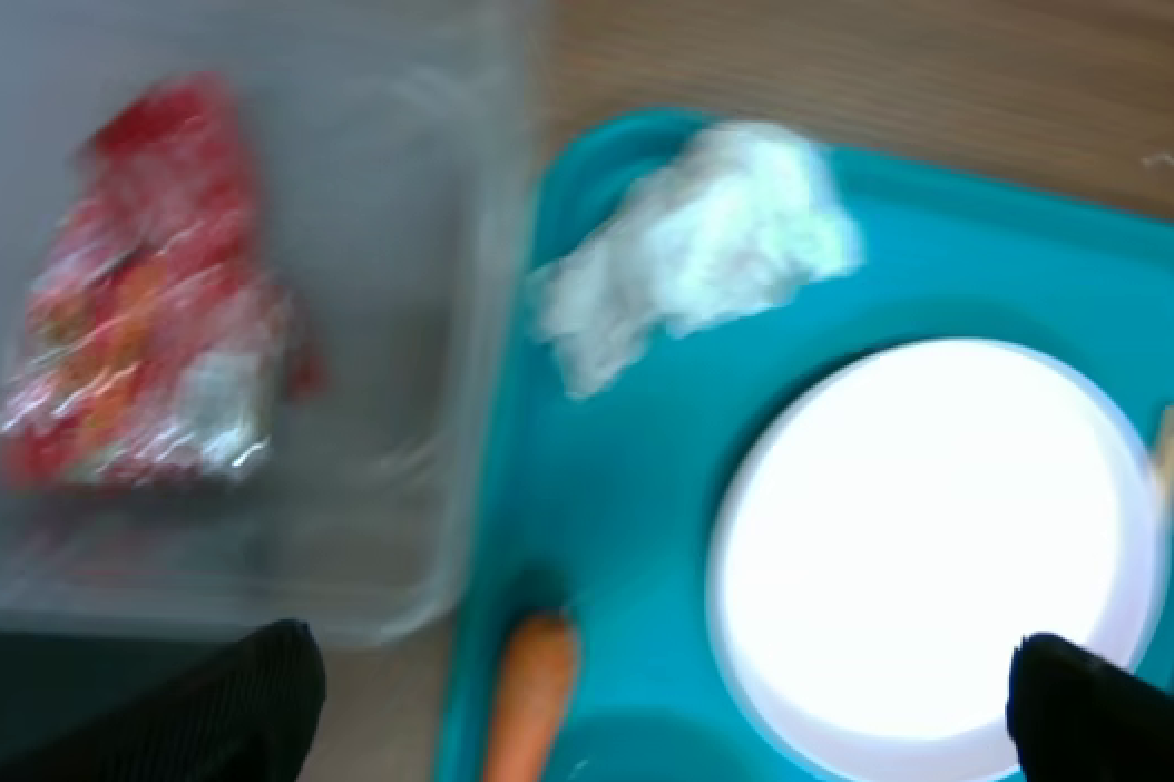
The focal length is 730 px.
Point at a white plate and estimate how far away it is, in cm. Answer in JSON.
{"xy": [941, 522], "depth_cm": 30.0}
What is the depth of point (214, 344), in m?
0.242
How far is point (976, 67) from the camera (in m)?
0.285
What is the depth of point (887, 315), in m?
0.290
